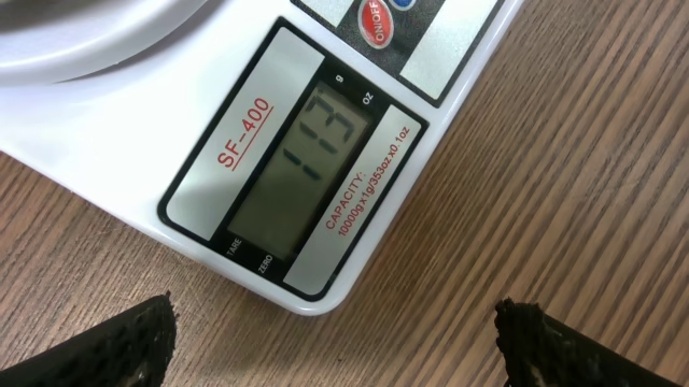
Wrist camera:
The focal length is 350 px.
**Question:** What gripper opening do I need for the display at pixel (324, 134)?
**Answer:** 1.9 centimetres, roughly.

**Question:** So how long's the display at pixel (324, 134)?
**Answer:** 5.1 centimetres end to end.

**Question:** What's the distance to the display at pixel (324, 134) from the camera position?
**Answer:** Somewhere near 10.5 centimetres.

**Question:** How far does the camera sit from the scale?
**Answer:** The camera is 10.1 centimetres from the scale.

